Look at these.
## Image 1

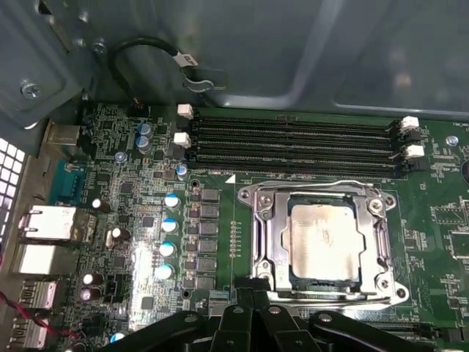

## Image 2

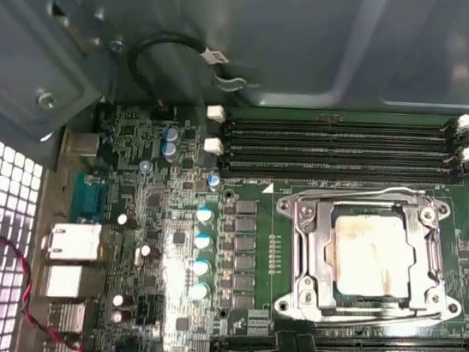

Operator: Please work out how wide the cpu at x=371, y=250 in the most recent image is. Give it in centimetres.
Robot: About 4.9 centimeters
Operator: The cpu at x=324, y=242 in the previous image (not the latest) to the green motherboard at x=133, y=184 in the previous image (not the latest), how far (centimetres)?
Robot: About 12.5 centimeters
